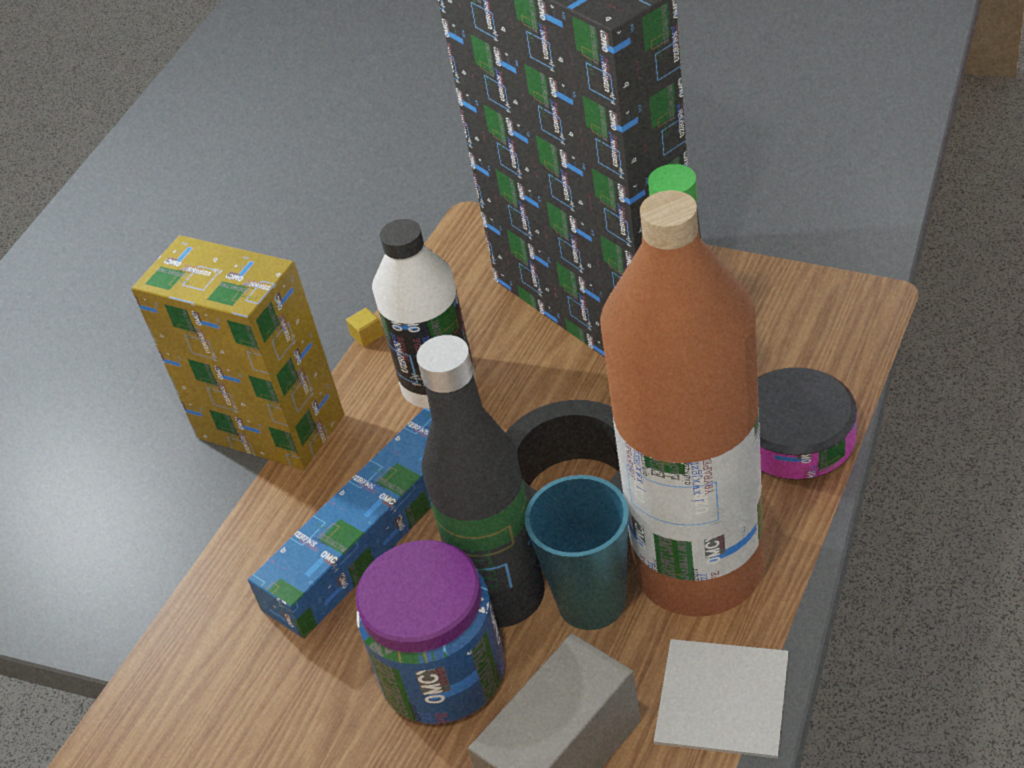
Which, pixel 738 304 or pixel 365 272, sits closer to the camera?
pixel 738 304

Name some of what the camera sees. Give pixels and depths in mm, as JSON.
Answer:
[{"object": "bottle", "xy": [477, 483], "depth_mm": 877}, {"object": "tile", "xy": [722, 698], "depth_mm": 912}]

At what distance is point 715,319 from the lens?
79.3cm

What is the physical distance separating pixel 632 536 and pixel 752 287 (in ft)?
1.024

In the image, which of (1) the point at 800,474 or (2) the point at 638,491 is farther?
(1) the point at 800,474

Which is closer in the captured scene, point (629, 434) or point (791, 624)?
point (629, 434)

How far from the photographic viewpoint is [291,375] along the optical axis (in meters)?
1.058

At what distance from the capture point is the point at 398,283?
3.452 feet

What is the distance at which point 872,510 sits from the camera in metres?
1.795

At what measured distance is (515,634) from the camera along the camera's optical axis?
3.190ft

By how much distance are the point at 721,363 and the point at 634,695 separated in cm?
22.3

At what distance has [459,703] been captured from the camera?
36.01 inches

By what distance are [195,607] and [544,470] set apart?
0.269 meters

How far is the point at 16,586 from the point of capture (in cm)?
106.5

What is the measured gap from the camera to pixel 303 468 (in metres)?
1.103

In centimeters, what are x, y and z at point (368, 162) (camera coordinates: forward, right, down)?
(137.2, -13.6, -20.9)

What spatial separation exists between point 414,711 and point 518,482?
0.529 feet

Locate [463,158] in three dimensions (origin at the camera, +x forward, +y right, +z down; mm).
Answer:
(1355, -45, -210)
